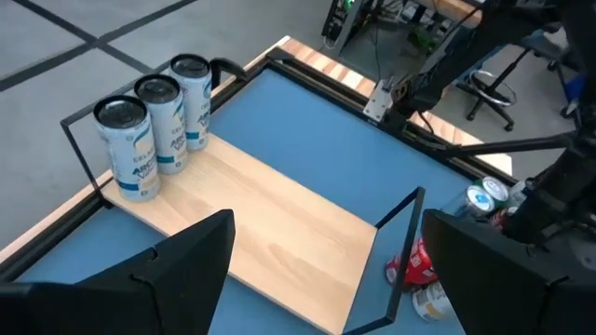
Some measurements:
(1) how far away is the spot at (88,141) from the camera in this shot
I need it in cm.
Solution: 134.0 cm
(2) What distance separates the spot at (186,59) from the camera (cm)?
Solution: 42.9 cm
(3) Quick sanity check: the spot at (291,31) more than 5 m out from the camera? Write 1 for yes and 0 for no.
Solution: 0
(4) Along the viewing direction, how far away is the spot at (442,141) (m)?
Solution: 0.814 m
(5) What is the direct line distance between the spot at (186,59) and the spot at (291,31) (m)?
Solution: 2.315 m
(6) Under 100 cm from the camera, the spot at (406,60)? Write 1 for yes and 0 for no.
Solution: 0
